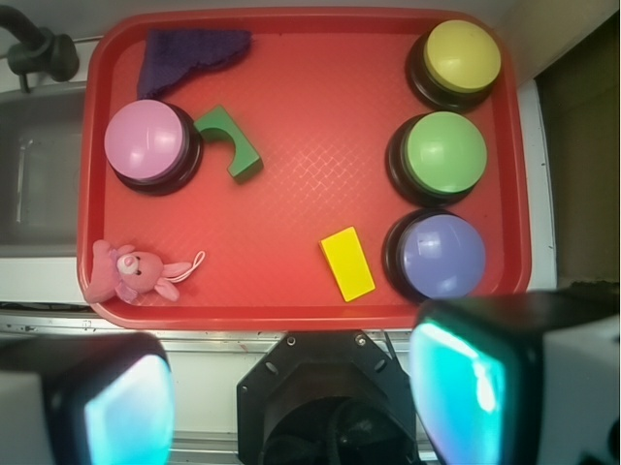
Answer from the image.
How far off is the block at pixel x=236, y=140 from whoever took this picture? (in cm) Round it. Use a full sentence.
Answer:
Seen from the camera, the block at pixel x=236, y=140 lies at a depth of 27 cm.
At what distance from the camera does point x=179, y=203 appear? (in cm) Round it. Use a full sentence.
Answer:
From where the picture was taken, point x=179, y=203 is about 30 cm away.
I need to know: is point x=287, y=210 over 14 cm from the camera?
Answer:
Yes.
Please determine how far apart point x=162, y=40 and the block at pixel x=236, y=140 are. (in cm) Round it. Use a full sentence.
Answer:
Measured point to point, point x=162, y=40 and the block at pixel x=236, y=140 are 14 cm apart.
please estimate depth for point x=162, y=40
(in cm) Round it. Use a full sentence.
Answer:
The range from the camera to point x=162, y=40 is 30 cm.
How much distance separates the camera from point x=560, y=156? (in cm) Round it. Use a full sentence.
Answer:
Point x=560, y=156 sits 29 cm from the camera.
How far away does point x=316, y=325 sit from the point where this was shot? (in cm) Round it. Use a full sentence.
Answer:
Point x=316, y=325 sits 28 cm from the camera.
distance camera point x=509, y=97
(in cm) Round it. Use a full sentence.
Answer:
Looking through the camera, point x=509, y=97 is about 29 cm away.
